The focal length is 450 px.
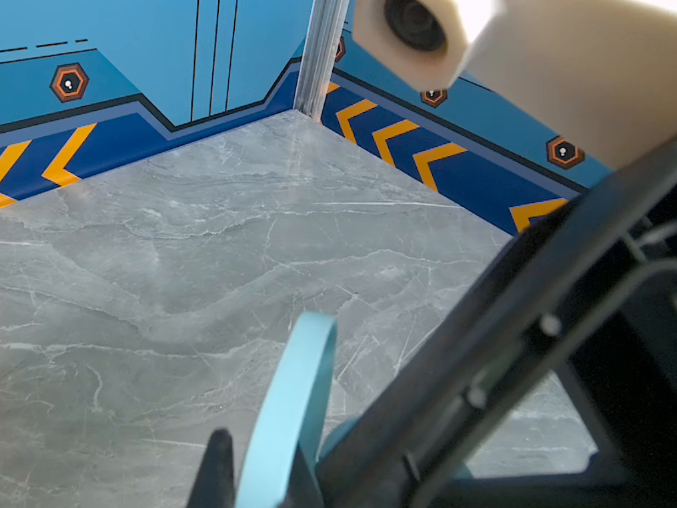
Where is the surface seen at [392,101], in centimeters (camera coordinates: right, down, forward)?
(8.6, -24.6, 76.9)

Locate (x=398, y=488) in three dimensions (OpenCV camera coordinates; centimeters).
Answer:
(0.9, 3.5, 8.1)

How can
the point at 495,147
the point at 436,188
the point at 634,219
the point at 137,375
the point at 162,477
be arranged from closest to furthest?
the point at 634,219
the point at 162,477
the point at 137,375
the point at 495,147
the point at 436,188

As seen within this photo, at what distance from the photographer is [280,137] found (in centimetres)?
71.3

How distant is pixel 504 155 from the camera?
2.315 ft

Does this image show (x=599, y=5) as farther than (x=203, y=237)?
No

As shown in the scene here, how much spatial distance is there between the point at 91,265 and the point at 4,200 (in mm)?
167

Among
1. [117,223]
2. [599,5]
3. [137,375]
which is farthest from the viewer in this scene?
[117,223]

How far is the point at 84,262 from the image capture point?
427mm

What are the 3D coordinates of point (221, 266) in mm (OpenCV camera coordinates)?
(-130, 12, 478)

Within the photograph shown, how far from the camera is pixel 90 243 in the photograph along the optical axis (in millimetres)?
446

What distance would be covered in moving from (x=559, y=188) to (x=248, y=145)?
445 mm

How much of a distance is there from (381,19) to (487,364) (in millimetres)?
85

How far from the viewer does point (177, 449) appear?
337mm

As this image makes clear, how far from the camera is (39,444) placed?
0.31 metres

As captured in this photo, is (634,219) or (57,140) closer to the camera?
(634,219)

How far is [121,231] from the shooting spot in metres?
0.47

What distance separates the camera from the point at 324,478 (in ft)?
0.28

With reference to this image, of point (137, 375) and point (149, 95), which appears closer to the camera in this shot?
point (137, 375)

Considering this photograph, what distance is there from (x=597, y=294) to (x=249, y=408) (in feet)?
1.12

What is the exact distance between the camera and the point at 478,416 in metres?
0.08

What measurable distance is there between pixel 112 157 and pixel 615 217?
0.62 m

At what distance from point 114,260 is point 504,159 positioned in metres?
0.56
